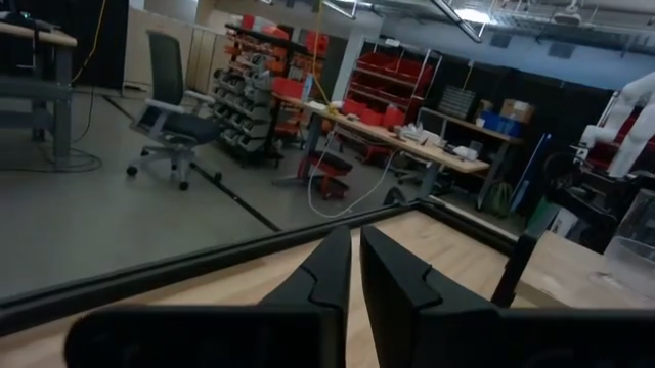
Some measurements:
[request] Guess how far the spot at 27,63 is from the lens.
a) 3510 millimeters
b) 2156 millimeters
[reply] b
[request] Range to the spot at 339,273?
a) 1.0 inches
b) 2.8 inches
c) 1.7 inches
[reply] b
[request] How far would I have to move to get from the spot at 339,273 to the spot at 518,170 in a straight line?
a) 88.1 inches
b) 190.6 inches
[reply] b
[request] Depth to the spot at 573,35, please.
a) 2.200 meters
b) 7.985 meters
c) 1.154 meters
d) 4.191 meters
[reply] d
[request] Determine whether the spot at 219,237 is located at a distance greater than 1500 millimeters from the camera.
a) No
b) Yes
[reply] b
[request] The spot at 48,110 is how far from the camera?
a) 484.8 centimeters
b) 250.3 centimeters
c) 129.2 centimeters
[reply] b
